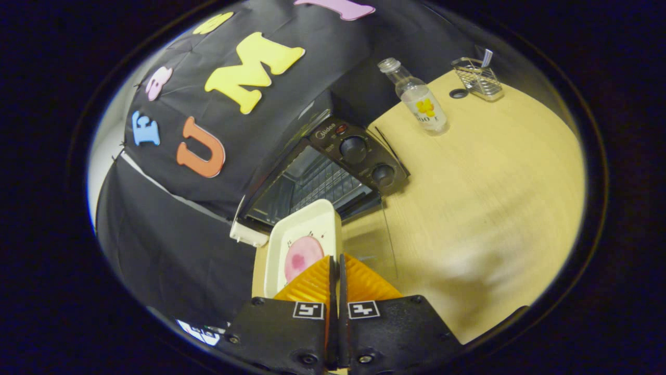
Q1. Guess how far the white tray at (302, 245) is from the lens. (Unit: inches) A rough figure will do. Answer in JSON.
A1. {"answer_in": 8}

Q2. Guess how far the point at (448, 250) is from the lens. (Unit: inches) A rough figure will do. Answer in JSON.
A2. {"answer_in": 7}

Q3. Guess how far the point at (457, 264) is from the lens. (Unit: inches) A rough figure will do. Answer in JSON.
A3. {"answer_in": 6}

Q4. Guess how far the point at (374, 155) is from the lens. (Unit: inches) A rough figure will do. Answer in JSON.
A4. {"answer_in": 9}

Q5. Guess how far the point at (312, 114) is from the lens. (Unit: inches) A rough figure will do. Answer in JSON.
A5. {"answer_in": 10}

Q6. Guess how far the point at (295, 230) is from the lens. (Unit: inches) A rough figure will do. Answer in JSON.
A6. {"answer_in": 9}

